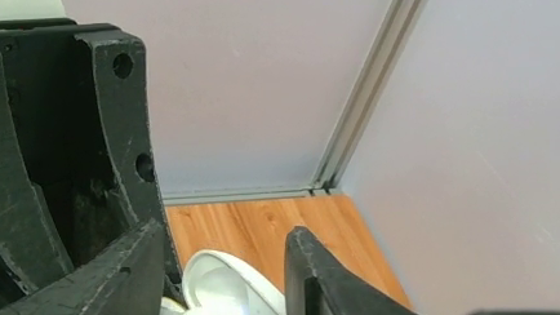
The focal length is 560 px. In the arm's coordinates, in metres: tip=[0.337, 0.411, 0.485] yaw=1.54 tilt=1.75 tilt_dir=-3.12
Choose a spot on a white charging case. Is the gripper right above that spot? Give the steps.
White charging case: at (225, 287)
Going straight down, the gripper lands at: (217, 250)
Gap right in the image: about 0.003 m
Gap up in the image: about -0.010 m
Image right, in the arm's axes = (cos(yaw), sin(yaw)) = (cos(1.54), sin(1.54)) = (0.031, 1.000)
Image up, in the arm's axes = (-sin(yaw), cos(yaw)) = (-1.000, 0.031)
Move = gap right * image right + gap up * image up = 0.003 * (0.031, 1.000) + (-0.010) * (-1.000, 0.031) = (0.010, 0.003) m
Target = tip + move = (0.337, 0.411) + (0.010, 0.003) = (0.347, 0.414) m
Length of the move = sqrt(0.010^2 + 0.003^2) = 0.010 m
Lined up (within 0.02 m)? 0.010 < 0.02, so yes
